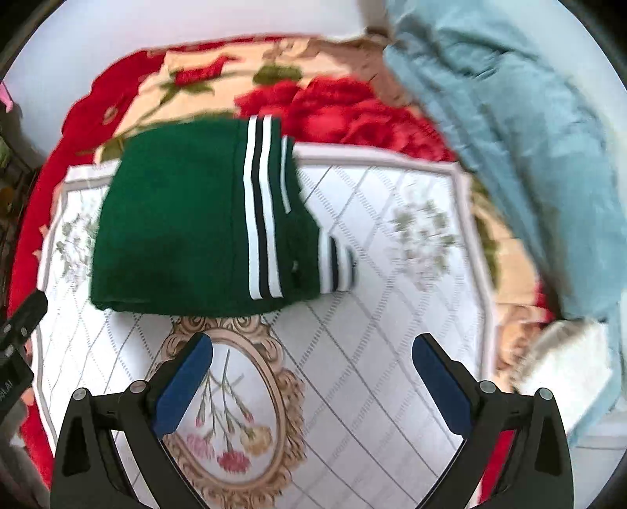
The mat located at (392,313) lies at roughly 340 mm from the camera.
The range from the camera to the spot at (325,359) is 311 mm.
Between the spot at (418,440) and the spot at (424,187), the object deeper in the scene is the spot at (424,187).
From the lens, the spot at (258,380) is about 294 mm away.
